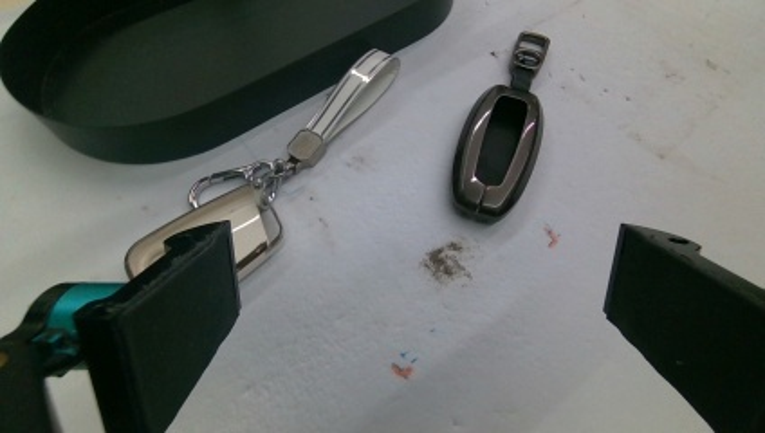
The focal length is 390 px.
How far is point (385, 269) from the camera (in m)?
0.185
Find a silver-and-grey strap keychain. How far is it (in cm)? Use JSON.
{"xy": [242, 206], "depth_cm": 18.5}
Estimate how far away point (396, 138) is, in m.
0.225
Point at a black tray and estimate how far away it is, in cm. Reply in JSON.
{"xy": [150, 76], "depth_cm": 24.4}
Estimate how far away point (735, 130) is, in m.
0.234
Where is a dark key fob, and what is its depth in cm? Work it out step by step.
Pixel: (500, 139)
Opposite edges: (470, 114), (540, 137)
Size in the image = sqrt((540 - 470)^2 + (137 - 114)^2) = 74 px
True size: about 3.9 cm
Depth = focal length * true size / size in the image = 390 * 3.9 / 74 = 20.6 cm
